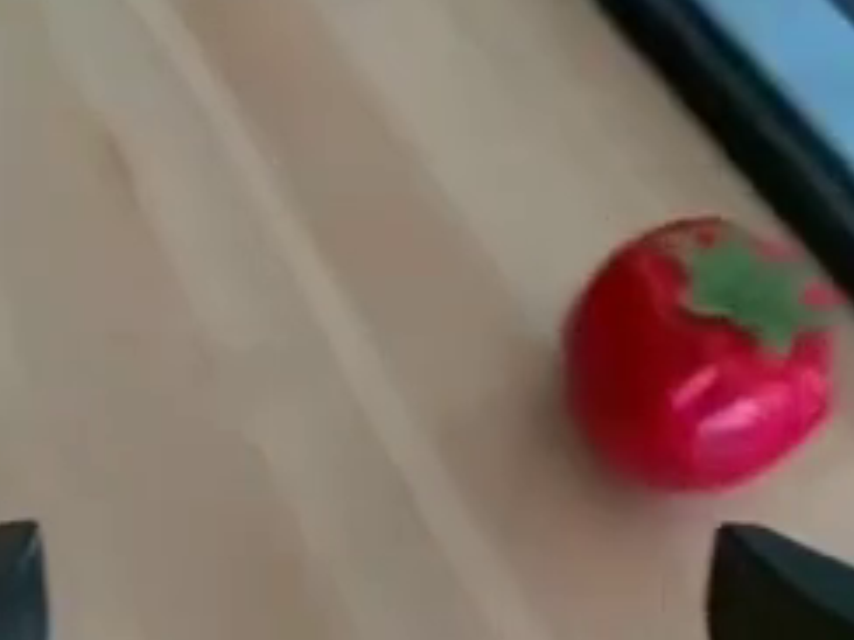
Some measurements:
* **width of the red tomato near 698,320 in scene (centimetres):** 6
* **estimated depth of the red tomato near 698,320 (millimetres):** 266
